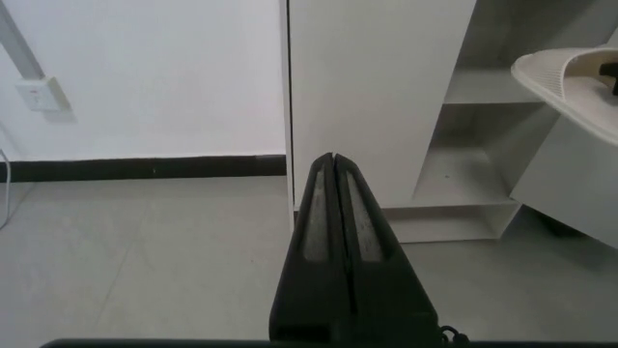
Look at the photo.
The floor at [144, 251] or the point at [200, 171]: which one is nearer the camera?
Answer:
floor at [144, 251]
